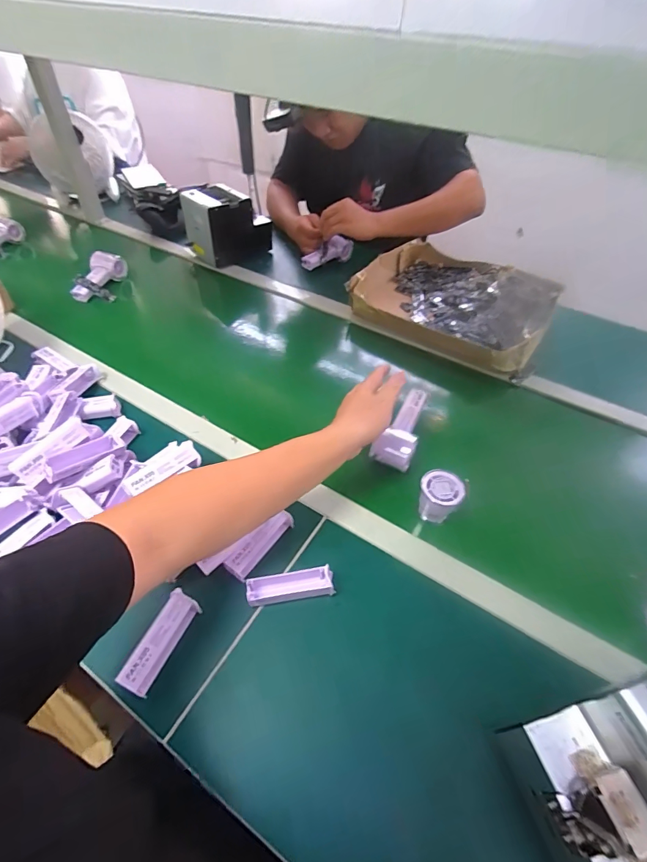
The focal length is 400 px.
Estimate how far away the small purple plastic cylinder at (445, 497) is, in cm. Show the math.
Opposite edges: (441, 469), (441, 523)
Real size: about 7.5 cm
Size in the image = 523 - 469 = 54 px
Distance from the camera = focal length * real size / size in the image = 400 * 7.5 / 54 = 55.6 cm
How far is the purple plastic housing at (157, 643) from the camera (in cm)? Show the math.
Opposite edges: (189, 596), (127, 691)
Real size: about 12.5 cm
Size in the image = sqrt((189 - 127)^2 + (691 - 596)^2) = 113 px
Distance from the camera = focal length * real size / size in the image = 400 * 12.5 / 113 = 44.2 cm
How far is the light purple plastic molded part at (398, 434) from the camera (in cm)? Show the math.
Opposite edges: (420, 389), (387, 466)
Real size: about 13.5 cm
Size in the image = sqrt((420 - 387)^2 + (466 - 389)^2) = 84 px
Distance from the camera = focal length * real size / size in the image = 400 * 13.5 / 84 = 64.3 cm
